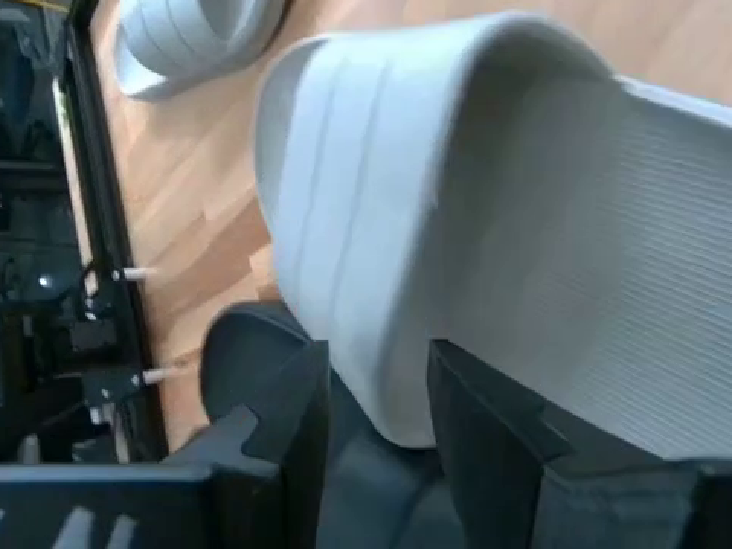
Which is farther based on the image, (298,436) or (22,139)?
(22,139)

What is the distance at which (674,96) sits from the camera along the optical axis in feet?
0.410

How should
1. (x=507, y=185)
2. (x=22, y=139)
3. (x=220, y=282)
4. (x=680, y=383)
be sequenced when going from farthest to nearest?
(x=22, y=139) → (x=220, y=282) → (x=507, y=185) → (x=680, y=383)

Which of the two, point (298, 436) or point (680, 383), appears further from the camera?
point (680, 383)

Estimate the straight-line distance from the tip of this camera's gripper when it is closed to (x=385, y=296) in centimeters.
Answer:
2.0

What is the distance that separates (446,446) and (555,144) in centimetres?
9.4

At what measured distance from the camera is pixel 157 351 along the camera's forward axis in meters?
0.495

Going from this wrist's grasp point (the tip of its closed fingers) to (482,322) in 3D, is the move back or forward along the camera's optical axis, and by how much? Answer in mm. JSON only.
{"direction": "forward", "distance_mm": 49}

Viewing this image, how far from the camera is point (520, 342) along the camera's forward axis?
0.156 m

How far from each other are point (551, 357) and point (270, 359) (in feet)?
0.389

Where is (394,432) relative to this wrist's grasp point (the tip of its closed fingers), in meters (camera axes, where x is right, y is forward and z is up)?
(0.004, 0.027, -0.025)

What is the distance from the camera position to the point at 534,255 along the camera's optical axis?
15.3 cm

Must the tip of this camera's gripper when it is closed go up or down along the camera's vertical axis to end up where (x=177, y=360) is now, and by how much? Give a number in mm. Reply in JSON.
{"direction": "down", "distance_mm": 64}

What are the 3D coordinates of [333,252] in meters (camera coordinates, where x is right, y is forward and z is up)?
(-0.010, 0.140, 0.006)

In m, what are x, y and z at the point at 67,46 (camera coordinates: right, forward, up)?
(-0.367, 0.581, 0.280)

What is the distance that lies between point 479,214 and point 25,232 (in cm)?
366.8

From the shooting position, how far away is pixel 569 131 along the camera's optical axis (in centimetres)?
14.0

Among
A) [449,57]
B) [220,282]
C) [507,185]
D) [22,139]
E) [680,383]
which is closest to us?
[449,57]

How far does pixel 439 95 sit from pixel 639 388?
0.095 m

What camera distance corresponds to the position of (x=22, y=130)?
3.190 metres

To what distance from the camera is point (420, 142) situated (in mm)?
112

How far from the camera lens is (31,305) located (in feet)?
1.496

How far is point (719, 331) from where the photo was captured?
12.4 cm

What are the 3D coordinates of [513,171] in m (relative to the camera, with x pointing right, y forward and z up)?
(0.043, 0.149, 0.031)

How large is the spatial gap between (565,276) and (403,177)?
63mm

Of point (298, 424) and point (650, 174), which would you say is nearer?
point (298, 424)

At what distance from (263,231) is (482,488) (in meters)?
0.287
